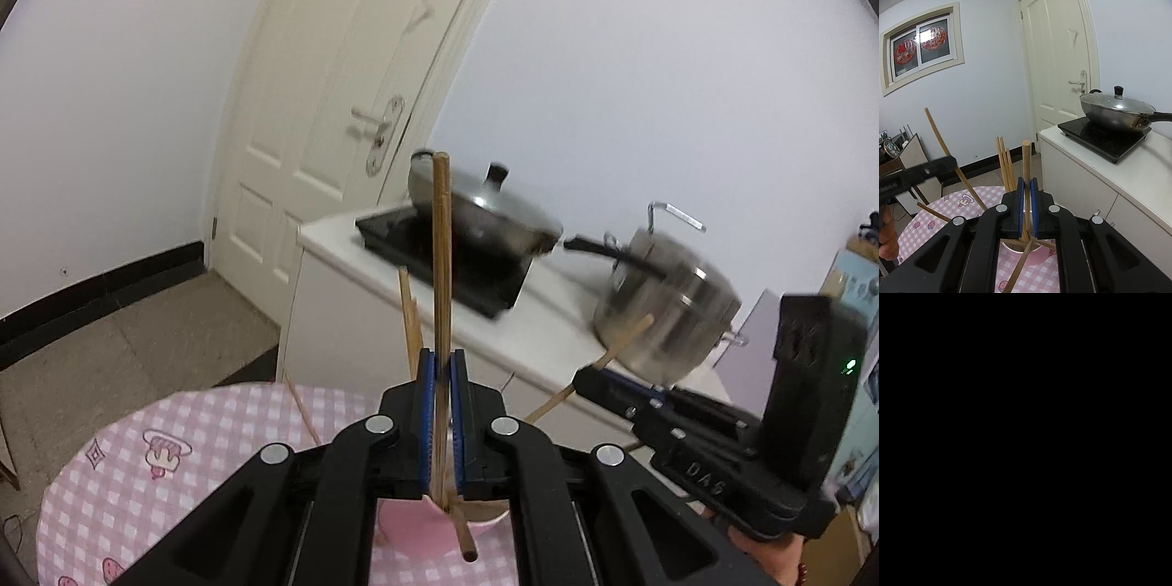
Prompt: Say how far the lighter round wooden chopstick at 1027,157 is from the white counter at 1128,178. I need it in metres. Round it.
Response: 0.33 meters

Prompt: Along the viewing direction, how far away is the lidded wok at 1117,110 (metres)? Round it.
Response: 0.33 meters

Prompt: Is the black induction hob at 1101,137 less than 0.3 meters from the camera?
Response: no

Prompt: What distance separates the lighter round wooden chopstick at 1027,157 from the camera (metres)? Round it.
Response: 0.11 meters

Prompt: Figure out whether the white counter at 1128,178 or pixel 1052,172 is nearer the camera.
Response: the white counter at 1128,178

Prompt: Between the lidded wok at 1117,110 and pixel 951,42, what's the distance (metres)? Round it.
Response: 1.66 meters

